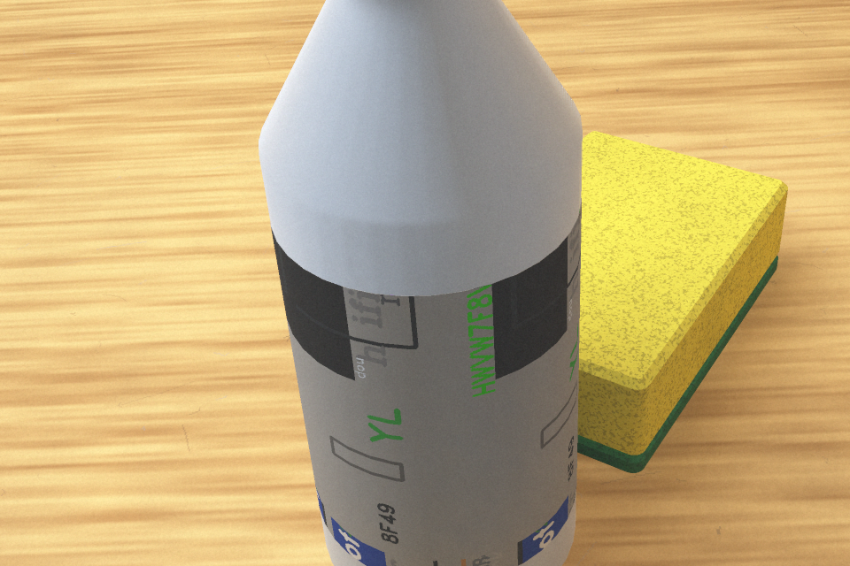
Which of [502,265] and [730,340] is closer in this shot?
[502,265]

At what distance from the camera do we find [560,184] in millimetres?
242

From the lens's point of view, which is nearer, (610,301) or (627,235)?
(610,301)

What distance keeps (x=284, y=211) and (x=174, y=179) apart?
0.233m

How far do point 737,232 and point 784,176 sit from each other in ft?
0.298

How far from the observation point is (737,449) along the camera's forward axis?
13.52 inches

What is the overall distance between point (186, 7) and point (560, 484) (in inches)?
14.40

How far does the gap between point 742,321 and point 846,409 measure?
1.78 inches

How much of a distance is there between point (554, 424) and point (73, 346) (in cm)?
18.2

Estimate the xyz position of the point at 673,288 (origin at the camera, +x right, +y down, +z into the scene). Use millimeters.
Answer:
(69, 2, 346)

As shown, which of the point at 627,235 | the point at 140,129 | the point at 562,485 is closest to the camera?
the point at 562,485

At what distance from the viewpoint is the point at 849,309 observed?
386 millimetres

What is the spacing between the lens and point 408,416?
262mm

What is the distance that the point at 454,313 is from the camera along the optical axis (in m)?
0.244

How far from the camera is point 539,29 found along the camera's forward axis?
0.543m

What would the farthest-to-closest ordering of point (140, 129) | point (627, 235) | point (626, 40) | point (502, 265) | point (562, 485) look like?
point (626, 40) → point (140, 129) → point (627, 235) → point (562, 485) → point (502, 265)

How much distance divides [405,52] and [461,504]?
10.6 centimetres

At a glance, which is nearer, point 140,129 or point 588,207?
point 588,207

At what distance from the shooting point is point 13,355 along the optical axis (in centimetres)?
39.4

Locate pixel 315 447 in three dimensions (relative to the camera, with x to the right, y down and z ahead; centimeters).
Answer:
(-2.5, 3.8, 29.2)

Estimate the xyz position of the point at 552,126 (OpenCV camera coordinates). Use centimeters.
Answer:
(2.4, -3.0, 24.1)

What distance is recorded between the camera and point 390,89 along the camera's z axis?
227 millimetres

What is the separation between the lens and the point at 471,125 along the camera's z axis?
22.9cm
